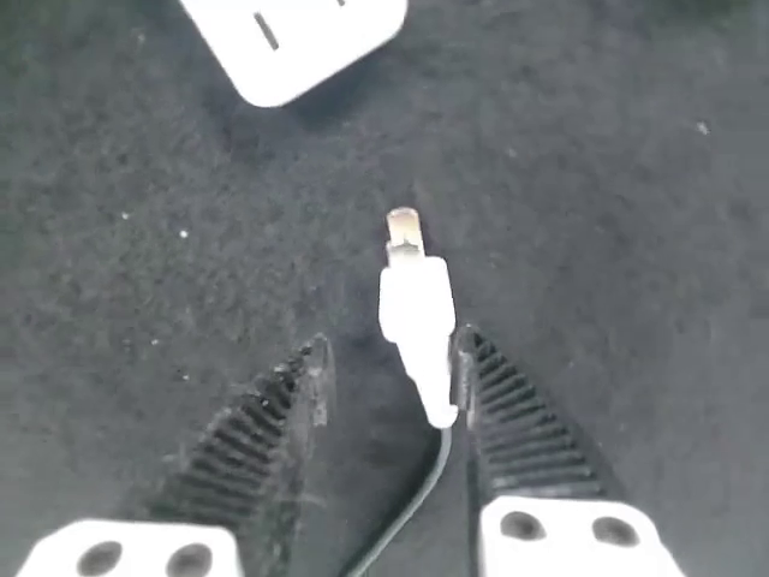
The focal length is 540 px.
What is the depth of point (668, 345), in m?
0.141
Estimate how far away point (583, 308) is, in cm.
13.3
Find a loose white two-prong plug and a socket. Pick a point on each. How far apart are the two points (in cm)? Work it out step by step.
Loose white two-prong plug: at (415, 315), depth: about 11.3 cm
Socket: at (294, 36), depth: about 8.3 cm
Gap across the image: about 4.8 cm
Depth gap = 11.3 - 8.3 = 3.0 cm
Straight-line distance = sqrt(gap across the image^2 + depth gap^2) = sqrt(4.8^2 + 3.0^2) = 5.7 cm
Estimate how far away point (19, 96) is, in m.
0.099
